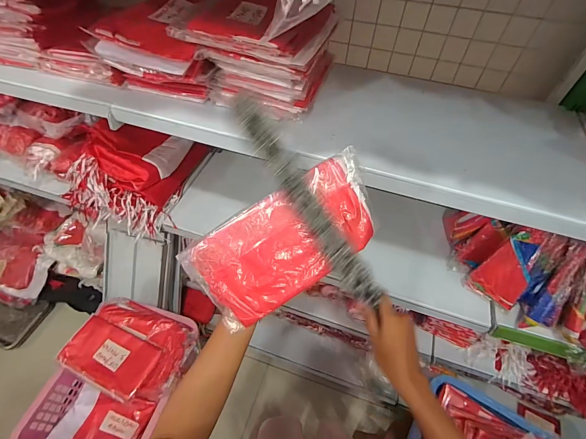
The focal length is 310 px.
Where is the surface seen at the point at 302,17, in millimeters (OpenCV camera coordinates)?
(8, -185, 280)

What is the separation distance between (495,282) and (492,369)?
1.379ft

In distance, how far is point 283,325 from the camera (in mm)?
1340

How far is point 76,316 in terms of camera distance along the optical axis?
1.498 m

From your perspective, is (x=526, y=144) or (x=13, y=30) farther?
(x=13, y=30)

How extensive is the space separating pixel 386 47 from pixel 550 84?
0.354 m

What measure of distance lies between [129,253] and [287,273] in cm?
91.9

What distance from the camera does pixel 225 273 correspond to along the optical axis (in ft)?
1.370

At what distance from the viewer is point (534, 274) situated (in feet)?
2.201

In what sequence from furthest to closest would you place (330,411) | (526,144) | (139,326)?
(330,411) > (139,326) > (526,144)

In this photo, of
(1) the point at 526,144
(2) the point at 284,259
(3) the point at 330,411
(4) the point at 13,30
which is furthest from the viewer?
(3) the point at 330,411

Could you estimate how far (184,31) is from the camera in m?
0.499

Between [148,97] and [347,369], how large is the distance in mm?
1206

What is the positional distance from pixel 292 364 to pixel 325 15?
124.8 cm

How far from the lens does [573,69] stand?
0.612 meters

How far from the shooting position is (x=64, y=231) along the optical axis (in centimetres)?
133.2

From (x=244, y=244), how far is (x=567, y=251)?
2.161ft

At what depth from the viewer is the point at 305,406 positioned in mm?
1267

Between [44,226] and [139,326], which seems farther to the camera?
[44,226]

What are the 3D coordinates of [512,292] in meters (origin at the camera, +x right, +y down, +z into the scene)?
(0.488, 0.163, 0.681)

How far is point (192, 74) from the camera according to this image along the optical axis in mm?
541

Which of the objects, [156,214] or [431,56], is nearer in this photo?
[431,56]

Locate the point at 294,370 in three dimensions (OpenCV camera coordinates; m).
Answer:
(0.005, 0.644, 1.307)
